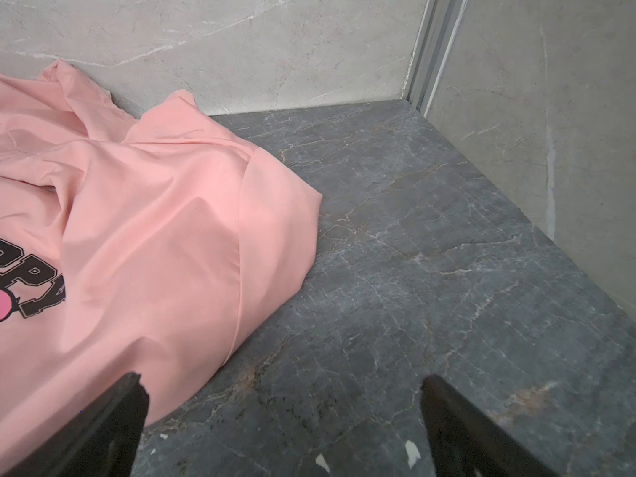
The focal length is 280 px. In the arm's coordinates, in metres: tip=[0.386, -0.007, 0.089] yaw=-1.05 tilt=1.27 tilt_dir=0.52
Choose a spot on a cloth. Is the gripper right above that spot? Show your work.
Cloth: pixel (105, 242)
Spot straight below the gripper: (281, 442)
Offset right in the image ~ -0.116 m
Offset up in the image ~ 0.094 m
Image right, in the arm's axes = (cos(yaw), sin(yaw)) = (cos(-1.05), sin(-1.05)) = (0.498, -0.867)
Image up, in the arm's axes = (-sin(yaw), cos(yaw)) = (0.867, 0.498)
Move = offset right * image right + offset up * image up = -0.116 * (0.498, -0.867) + 0.094 * (0.867, 0.498) = (0.024, 0.147) m
New position = tip + move = (0.386, -0.007) + (0.024, 0.147) = (0.410, 0.140) m
Length of the move = sqrt(0.024**2 + 0.147**2) = 0.149 m
Lined up (within 0.02 m)? 0.149 >= 0.02, so no
